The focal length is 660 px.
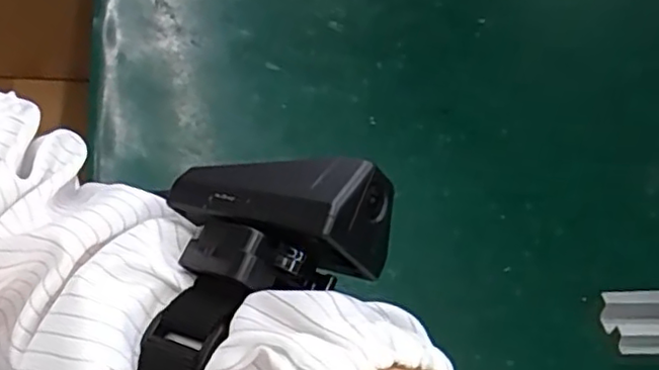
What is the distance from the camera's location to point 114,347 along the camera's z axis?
0.182 m

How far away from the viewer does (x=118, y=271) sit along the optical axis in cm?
19.6

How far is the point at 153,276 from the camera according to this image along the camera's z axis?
0.200 meters

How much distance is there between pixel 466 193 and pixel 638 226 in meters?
0.109

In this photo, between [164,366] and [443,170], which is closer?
[164,366]

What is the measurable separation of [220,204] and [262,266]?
0.097 ft

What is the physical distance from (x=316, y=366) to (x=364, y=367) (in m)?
0.011

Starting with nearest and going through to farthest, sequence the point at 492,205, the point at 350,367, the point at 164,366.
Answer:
the point at 350,367 → the point at 164,366 → the point at 492,205

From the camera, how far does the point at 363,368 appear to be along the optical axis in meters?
0.155

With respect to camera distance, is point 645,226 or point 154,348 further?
point 645,226

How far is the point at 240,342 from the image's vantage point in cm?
16.5

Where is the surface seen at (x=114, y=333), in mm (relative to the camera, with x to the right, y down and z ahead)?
(-60, 42, 184)

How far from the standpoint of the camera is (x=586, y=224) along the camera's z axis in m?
0.427

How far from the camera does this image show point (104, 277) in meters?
0.194

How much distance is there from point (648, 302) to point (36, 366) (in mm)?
311

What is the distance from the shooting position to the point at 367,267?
7.70 inches

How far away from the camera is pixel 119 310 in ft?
0.620

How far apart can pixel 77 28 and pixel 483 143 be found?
0.699 metres

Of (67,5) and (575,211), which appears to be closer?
(575,211)

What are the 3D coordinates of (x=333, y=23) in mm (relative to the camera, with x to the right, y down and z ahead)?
(3, -141, 567)

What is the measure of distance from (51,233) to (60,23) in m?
0.843

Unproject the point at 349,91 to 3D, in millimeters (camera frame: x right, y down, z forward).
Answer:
(16, -73, 508)

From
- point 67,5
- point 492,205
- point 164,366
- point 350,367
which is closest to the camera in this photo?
point 350,367
